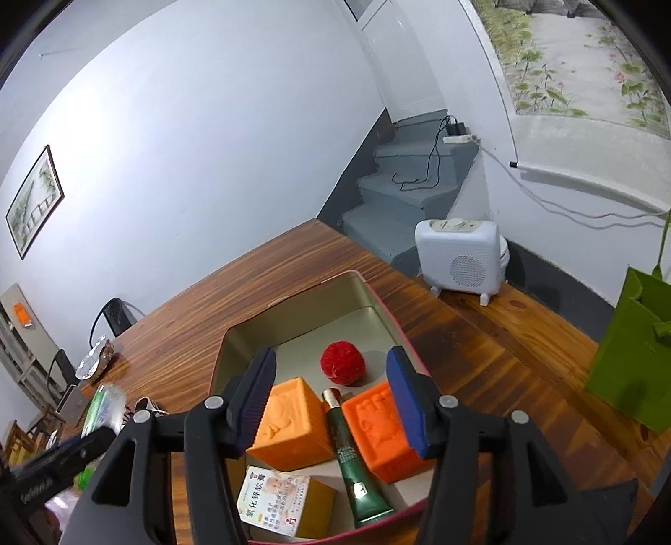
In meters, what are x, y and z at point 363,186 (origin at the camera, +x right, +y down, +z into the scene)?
(0.247, -0.724, 1.765)

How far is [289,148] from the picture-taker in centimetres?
162.4

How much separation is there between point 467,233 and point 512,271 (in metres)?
0.872

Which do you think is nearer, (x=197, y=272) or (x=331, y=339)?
(x=331, y=339)

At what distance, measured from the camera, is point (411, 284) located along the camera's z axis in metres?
0.325

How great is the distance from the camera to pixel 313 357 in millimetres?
283

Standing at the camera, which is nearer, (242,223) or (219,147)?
(219,147)

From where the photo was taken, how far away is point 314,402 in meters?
0.182

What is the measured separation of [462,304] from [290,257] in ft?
1.610

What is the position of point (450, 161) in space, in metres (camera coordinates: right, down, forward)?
(0.560, -0.579, 1.001)

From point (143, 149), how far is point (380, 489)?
2168mm

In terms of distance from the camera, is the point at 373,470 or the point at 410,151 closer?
the point at 373,470

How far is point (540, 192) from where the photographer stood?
2.374ft

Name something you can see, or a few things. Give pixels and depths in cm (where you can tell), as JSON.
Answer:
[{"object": "medicine box", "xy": [281, 498], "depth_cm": 11.6}, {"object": "green tube", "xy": [352, 457], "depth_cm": 15.4}, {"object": "green paper bag", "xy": [633, 356]}, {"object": "container", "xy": [293, 307], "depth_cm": 30.2}, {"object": "white heater", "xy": [461, 256], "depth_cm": 58.7}, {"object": "red ball", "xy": [342, 362], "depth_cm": 21.6}]

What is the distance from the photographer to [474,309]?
631 mm

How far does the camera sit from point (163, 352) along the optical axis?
17.61 inches

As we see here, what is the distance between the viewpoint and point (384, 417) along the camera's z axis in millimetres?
139

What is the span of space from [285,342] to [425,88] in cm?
157.3
